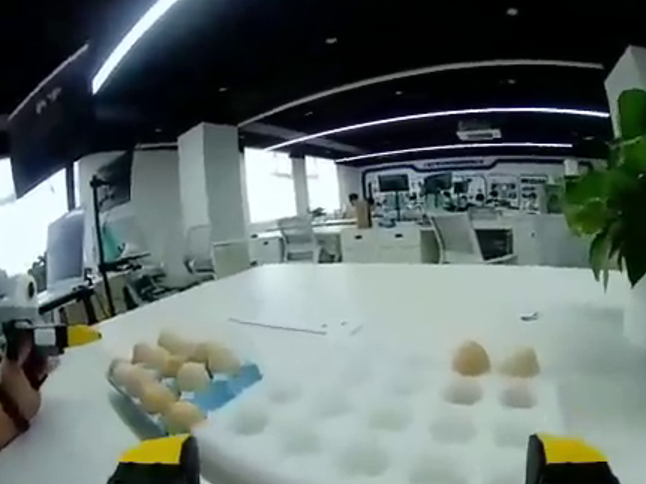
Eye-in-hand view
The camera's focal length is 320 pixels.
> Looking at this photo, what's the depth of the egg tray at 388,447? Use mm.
189 millimetres
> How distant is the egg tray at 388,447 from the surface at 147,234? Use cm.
473.2 centimetres
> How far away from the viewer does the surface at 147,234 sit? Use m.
4.121 metres
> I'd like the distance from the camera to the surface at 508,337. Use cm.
39.1 centimetres
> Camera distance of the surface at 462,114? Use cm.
432.4 centimetres
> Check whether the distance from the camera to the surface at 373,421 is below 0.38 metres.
yes
